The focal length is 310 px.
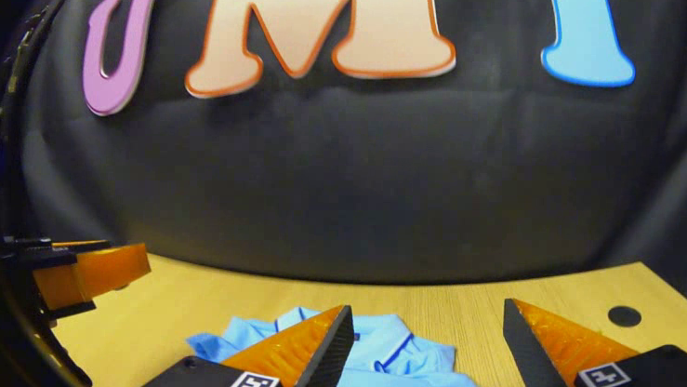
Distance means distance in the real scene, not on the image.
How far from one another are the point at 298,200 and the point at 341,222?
0.067m

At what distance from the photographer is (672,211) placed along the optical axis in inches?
12.32

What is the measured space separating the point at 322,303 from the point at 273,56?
15.05 inches

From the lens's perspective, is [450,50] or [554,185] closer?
[450,50]

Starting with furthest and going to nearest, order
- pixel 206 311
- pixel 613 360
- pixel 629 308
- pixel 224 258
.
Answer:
1. pixel 224 258
2. pixel 206 311
3. pixel 629 308
4. pixel 613 360

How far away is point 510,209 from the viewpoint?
0.357 meters

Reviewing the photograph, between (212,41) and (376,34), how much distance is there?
225mm

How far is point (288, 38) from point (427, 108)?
20.2cm

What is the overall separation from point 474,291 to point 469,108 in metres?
0.295

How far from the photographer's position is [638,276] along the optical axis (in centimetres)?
28.9

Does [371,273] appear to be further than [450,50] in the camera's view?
Yes

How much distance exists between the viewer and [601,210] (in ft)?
1.096

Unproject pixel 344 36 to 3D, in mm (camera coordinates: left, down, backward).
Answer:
(11, -211, -315)

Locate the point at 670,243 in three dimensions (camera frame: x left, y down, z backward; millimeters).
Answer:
(-678, 143, -330)

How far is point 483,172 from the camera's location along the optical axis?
0.345m

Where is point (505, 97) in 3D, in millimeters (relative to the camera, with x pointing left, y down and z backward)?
(-193, -137, -308)

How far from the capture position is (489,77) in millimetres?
304

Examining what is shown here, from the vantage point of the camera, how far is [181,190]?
1.421 feet

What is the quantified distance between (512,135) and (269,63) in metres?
0.327

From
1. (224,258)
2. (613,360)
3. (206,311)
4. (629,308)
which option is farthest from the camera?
(224,258)

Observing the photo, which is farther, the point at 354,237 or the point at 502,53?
the point at 354,237

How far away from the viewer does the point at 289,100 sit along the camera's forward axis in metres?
0.352

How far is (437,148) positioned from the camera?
345 millimetres
